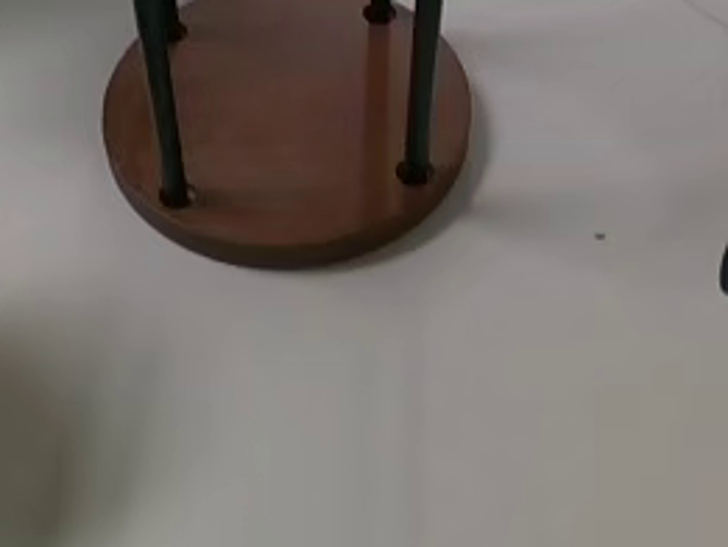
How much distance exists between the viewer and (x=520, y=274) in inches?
11.54

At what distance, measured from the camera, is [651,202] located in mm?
307

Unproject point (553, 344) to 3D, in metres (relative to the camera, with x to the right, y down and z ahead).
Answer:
(0.045, 0.017, 0.282)

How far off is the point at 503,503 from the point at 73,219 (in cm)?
13.4

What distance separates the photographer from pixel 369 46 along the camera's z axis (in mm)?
330

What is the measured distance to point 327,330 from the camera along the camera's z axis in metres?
0.281

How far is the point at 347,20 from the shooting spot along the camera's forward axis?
33.7 cm

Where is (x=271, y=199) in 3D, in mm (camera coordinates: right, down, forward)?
(-25, -20, 294)

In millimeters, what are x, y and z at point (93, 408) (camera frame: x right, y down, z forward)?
(-65, 33, 265)

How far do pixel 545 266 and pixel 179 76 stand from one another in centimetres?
11.7

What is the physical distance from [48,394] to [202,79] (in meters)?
0.105

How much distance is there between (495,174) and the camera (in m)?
0.311

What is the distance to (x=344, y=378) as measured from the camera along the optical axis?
0.898ft

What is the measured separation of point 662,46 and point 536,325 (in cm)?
10.9

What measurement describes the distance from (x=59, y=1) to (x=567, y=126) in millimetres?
164

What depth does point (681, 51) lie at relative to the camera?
1.118ft

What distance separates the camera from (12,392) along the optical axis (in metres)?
0.267
